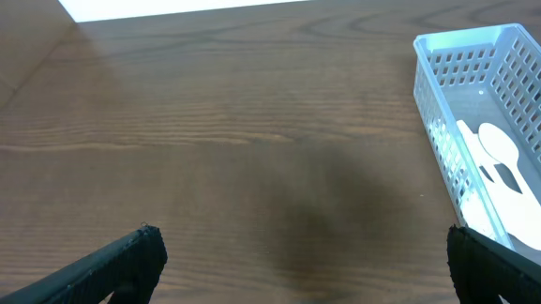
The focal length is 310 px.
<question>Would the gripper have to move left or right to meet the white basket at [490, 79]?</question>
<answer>Looks like right.</answer>
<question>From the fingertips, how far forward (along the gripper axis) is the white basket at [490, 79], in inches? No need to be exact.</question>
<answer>Around 13 in to go.</answer>
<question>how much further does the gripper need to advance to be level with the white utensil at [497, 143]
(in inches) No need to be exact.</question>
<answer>10 in or so.</answer>
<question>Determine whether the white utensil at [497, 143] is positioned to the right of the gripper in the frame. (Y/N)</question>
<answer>Y.</answer>
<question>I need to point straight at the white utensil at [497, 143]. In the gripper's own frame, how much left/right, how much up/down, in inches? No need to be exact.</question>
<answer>It's 9 in to the right and 4 in down in the gripper's frame.</answer>
